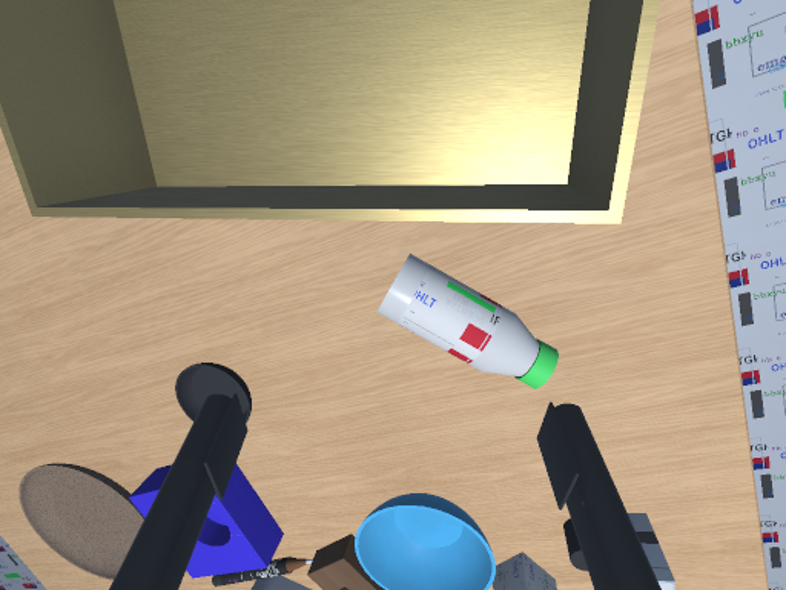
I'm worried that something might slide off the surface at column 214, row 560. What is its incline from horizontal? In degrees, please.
0°.

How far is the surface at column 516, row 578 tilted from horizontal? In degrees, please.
89°.

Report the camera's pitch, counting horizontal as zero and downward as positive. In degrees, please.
65°.

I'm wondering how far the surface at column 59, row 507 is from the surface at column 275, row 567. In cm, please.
27.8cm.

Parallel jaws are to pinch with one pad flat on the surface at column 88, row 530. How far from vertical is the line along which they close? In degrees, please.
1°.

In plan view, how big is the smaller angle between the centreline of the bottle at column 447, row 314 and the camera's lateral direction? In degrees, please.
27°.

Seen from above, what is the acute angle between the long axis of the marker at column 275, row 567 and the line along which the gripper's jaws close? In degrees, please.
29°.

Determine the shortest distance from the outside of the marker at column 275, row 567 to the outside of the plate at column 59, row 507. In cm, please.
6.2cm.

